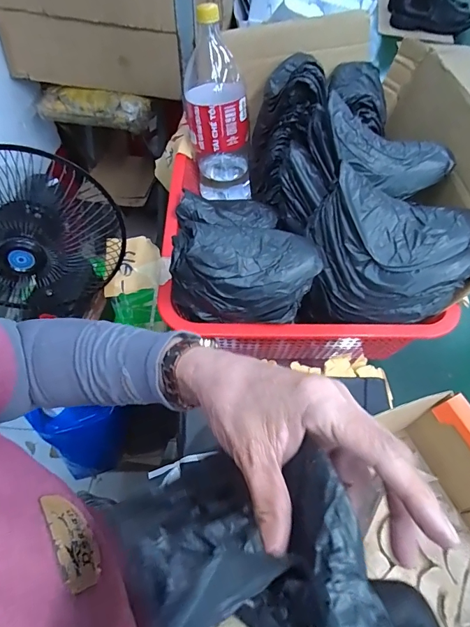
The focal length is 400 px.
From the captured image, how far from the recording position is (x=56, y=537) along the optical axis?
0.201m

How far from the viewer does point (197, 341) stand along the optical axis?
0.265 metres

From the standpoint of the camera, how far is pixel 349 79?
616mm

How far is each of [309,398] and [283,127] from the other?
463 millimetres

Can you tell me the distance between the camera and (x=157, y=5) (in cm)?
98.4

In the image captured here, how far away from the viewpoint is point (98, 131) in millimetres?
1409

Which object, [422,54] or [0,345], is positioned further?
[422,54]

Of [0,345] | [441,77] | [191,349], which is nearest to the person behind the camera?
[191,349]

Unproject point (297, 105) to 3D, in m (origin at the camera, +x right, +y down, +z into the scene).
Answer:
(0.085, -0.283, 0.522)

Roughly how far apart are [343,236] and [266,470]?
299 mm

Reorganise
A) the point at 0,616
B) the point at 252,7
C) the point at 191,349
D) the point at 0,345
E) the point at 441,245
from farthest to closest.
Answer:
the point at 252,7 → the point at 441,245 → the point at 0,345 → the point at 191,349 → the point at 0,616

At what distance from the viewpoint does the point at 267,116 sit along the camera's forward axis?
599 millimetres

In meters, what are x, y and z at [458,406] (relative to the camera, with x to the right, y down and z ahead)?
(0.213, 0.088, 0.380)

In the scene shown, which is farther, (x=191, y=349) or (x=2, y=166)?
(x=2, y=166)

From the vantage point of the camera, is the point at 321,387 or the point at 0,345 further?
the point at 0,345

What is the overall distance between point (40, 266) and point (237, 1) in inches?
44.03

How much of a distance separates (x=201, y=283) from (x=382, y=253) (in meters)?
0.195

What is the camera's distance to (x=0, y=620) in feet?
0.569

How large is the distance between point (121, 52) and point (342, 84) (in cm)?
67.7

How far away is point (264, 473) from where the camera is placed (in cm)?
20.0

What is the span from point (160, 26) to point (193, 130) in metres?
0.648

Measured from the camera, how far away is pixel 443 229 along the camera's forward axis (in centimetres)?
41.5

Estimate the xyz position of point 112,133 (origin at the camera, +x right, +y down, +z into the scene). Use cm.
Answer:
(-44.1, -65.5, 141.4)
